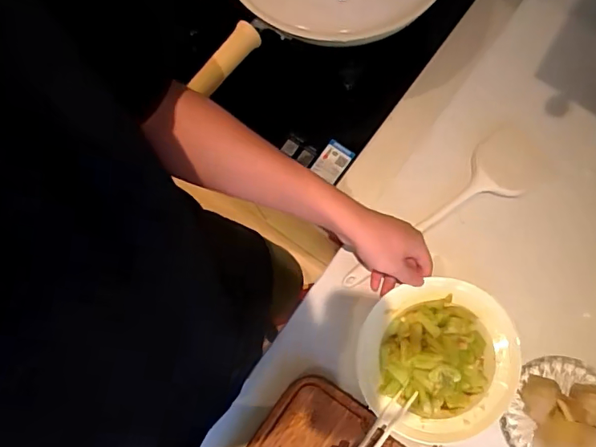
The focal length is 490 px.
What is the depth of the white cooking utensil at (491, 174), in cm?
65.8
